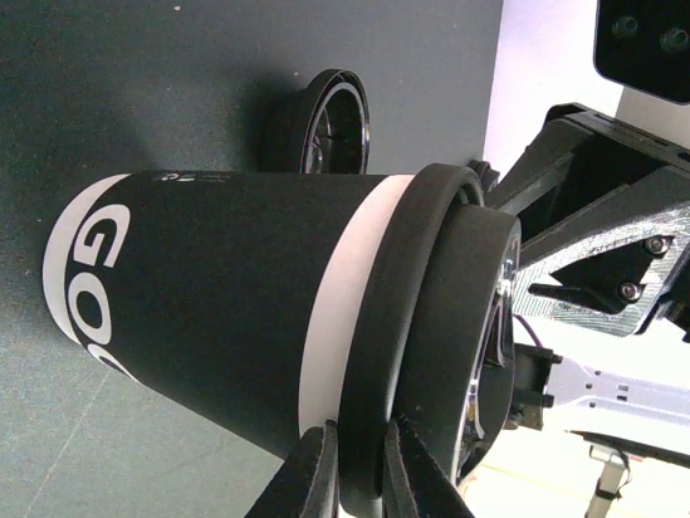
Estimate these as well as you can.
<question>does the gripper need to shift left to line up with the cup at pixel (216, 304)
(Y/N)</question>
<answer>Y.</answer>
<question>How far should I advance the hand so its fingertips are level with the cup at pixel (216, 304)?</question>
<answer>0.017 metres.</answer>
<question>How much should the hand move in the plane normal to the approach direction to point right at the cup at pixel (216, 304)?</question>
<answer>Left by 0.029 metres, then up by 0.023 metres.</answer>
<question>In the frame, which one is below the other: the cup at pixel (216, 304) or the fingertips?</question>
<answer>The fingertips.</answer>
